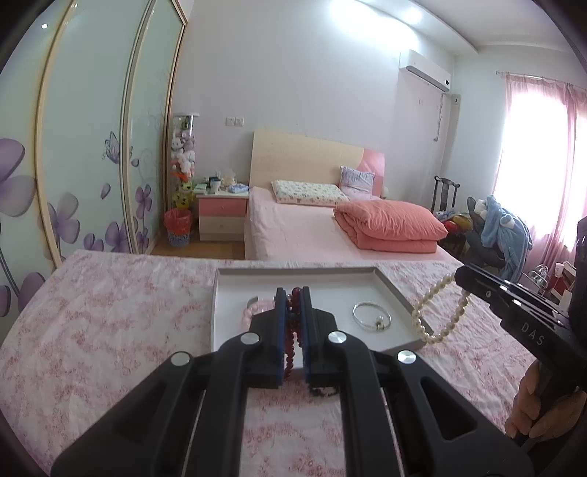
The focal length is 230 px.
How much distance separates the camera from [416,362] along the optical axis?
61mm

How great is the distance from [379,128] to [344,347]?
9.037ft

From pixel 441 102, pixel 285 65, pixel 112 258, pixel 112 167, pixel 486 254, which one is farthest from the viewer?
pixel 441 102

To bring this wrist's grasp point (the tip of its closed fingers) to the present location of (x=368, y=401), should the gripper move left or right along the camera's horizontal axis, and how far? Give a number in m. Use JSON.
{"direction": "right", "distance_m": 0.021}

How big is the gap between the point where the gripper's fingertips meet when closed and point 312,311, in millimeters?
35

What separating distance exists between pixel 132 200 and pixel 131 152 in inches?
13.91

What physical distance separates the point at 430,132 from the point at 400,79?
86.3cm

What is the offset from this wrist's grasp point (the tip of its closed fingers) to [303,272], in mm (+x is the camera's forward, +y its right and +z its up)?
(299, 21, -28)

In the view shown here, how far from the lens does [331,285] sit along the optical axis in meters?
0.437

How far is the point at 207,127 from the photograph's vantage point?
1.906 meters

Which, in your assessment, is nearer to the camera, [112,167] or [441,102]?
[112,167]

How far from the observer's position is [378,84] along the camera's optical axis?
79.70 inches

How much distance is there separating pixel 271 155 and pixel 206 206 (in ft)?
2.636

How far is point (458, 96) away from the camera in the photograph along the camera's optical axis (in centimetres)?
207.9

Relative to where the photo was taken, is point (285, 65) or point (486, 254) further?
point (285, 65)

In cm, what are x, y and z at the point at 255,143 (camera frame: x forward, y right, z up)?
(202.9, -36.4, 92.9)

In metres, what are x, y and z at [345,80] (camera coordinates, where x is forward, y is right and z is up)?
(1.950, 0.570, 1.726)

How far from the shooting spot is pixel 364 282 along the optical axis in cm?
46.0

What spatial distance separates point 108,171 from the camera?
3.141 feet

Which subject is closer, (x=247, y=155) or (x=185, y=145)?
(x=185, y=145)

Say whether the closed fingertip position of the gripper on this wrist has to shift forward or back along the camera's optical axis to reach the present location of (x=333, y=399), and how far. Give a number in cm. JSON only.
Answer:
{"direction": "forward", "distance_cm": 9.0}

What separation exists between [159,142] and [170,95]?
1.691 feet

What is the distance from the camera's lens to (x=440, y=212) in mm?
2213

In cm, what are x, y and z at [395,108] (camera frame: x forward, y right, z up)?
(218.5, 123.8, 158.4)

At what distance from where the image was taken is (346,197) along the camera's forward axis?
2018 mm

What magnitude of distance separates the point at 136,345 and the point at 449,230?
2.620 m

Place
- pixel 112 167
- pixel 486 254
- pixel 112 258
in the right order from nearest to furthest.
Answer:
pixel 112 258 → pixel 112 167 → pixel 486 254
